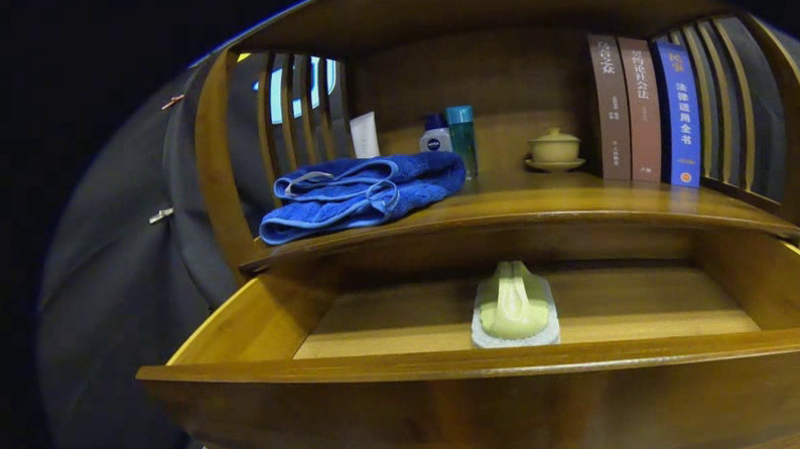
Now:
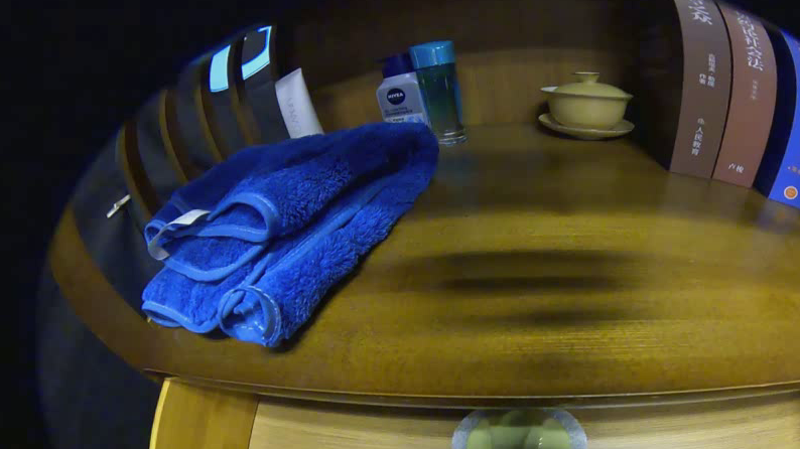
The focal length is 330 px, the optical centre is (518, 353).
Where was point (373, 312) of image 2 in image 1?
[441, 212]
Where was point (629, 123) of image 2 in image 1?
[581, 159]
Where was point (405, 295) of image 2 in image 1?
[458, 208]
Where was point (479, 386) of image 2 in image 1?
[496, 216]
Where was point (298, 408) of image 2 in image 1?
[346, 329]
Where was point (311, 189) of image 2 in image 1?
[411, 165]
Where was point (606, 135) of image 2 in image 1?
[567, 167]
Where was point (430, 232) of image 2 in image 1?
[467, 197]
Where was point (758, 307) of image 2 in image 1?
[640, 202]
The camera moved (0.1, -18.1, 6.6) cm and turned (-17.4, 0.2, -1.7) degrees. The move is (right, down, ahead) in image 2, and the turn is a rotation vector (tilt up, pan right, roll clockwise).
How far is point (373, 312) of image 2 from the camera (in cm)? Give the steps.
Match in image 1: (441, 212)
Lens distortion: too large to triangulate
Depth by eye ≈ 12.5 cm
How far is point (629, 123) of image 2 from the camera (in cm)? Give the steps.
Match in image 1: (581, 159)
Lens distortion: too large to triangulate
Depth by eye ≈ 21.4 cm
